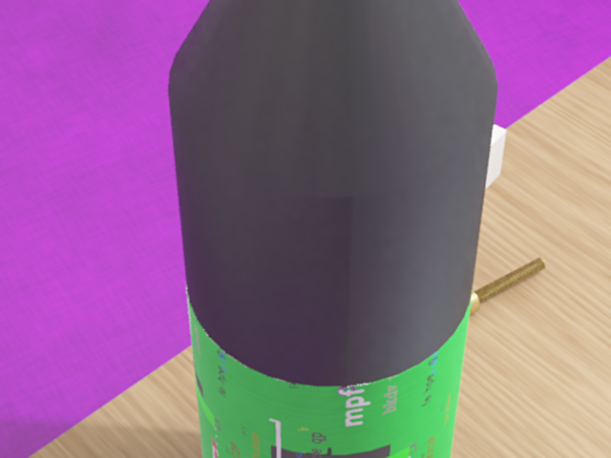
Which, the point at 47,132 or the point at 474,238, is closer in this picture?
the point at 474,238

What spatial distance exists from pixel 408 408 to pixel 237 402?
51 mm

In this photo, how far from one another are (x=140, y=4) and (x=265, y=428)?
1.333 feet

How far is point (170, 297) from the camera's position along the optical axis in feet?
2.061

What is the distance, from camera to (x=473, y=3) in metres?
0.775

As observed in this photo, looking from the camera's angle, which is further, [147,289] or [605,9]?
[605,9]

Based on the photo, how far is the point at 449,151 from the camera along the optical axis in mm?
350

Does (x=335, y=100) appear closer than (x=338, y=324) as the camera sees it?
Yes

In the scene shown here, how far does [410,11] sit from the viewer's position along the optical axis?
335mm

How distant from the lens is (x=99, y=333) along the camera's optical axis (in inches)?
24.17

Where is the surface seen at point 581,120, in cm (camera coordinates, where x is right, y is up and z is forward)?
(14.0, 5.5, 70.7)

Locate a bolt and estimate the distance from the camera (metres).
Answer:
[505,282], 0.622 metres

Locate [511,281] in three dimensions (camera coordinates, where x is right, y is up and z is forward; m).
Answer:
(0.092, -0.024, 0.623)

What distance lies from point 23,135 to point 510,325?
0.863ft

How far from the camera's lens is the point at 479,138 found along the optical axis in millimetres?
357

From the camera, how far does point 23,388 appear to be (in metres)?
0.593

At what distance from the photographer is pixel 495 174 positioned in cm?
67.5

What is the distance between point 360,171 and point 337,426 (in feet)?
0.335
